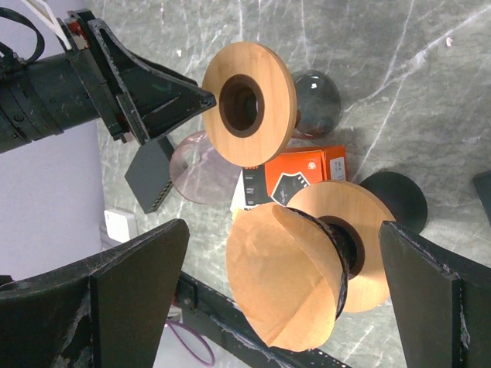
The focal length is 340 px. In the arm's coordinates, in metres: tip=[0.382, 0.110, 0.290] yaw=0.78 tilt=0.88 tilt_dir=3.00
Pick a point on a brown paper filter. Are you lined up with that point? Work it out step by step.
Brown paper filter: at (284, 270)
Where the gripper would land if lowered vertically: (442, 159)
Offset right in the image: about -0.039 m
Offset up in the image: about -0.053 m
Image right, in the arm's axes = (cos(yaw), sin(yaw)) = (cos(0.78), sin(0.78)) = (0.711, 0.703)
Image up, in the arm's axes = (-sin(yaw), cos(yaw)) = (-0.703, 0.711)
Move = offset right * image right + offset up * image up = -0.039 * (0.711, 0.703) + (-0.053) * (-0.703, 0.711) = (0.010, -0.065) m
Target = tip + move = (0.382, 0.110) + (0.010, -0.065) = (0.392, 0.045) m
Distance to move = sqrt(0.010^2 + (-0.065)^2) = 0.066 m
Lined up (within 0.02 m)? 0.066 >= 0.02, so no
